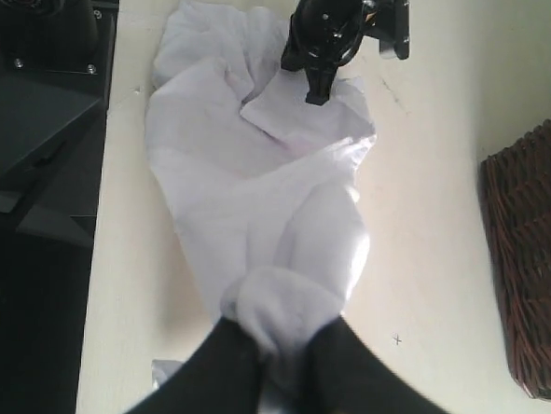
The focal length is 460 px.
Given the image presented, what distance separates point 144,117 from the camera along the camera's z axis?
0.510m

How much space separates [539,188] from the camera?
48.9 cm

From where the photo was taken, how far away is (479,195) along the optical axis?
580 mm

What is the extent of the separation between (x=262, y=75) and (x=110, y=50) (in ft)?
0.573

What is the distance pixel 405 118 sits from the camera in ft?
1.945

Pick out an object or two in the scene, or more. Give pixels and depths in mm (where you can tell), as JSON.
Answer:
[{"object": "table", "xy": [428, 168], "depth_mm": 577}, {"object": "T-shirt", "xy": [252, 168]}]

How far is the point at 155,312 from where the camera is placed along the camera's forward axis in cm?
45.7

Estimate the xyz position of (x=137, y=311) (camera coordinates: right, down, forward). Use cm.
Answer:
(-13.4, 10.2, 45.4)

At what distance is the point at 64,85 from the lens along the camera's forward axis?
49.7 cm

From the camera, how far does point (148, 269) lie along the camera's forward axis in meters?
0.468

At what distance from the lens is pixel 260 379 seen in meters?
0.092

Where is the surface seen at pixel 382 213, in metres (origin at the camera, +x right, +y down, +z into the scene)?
(0.126, 0.008, 0.542)

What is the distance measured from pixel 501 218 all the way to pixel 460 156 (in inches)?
3.84

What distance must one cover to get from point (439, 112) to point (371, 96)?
0.096 m

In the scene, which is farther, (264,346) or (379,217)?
(379,217)

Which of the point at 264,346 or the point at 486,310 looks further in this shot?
the point at 486,310

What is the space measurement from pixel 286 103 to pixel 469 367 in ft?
1.148

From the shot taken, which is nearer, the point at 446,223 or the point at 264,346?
the point at 264,346
